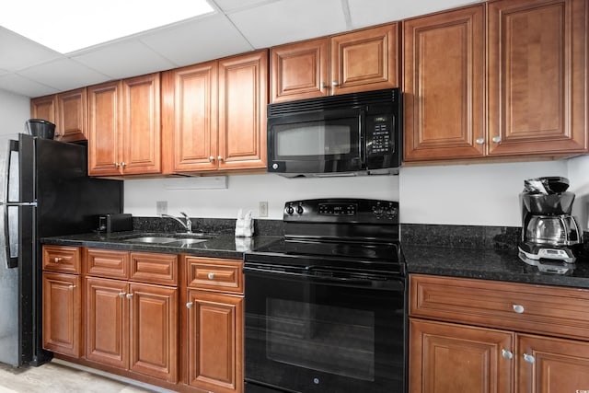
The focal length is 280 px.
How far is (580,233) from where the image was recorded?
50.1 inches

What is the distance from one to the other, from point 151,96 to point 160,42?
1.66 feet

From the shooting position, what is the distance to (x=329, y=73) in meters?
1.68

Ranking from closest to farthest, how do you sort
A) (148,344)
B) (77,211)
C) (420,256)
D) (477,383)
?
(477,383) → (420,256) → (148,344) → (77,211)

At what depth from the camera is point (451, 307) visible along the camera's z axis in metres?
1.20

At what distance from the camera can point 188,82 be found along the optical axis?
2.03 metres

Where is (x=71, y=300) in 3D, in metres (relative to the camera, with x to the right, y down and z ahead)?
(-1.57, 0.73, 1.97)

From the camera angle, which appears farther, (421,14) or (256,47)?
(256,47)

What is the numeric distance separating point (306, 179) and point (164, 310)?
1256 mm

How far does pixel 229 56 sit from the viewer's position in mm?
1908

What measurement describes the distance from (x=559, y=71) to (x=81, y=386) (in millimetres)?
3272

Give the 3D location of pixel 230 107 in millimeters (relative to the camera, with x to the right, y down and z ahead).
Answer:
(-434, -606, 1901)

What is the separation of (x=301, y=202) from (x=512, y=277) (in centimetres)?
124

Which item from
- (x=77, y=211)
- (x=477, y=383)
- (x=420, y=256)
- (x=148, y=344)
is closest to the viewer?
(x=477, y=383)

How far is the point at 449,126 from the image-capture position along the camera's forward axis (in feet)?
4.83

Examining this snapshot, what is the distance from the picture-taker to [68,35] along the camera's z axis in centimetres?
169

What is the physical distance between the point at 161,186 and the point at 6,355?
158 centimetres

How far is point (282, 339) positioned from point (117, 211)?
2.10m

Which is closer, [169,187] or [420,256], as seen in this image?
[420,256]

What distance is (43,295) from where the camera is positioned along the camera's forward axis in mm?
2070

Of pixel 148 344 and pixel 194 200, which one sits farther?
pixel 194 200

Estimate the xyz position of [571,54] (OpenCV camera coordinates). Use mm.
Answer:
(1276, -654, 1293)

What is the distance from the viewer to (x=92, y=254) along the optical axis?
1913 mm
